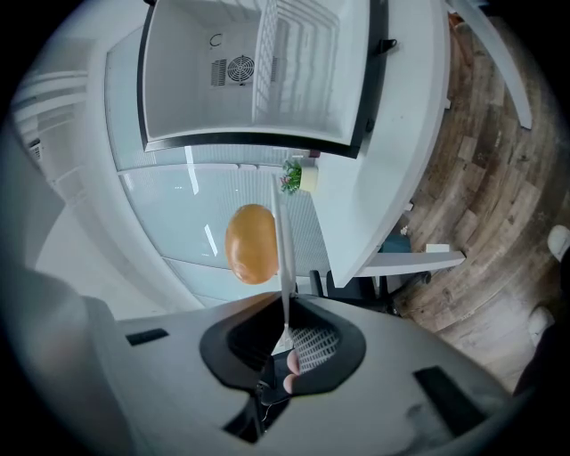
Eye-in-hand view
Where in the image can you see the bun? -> [251, 243]
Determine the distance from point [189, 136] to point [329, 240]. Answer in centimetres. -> 43.3 cm
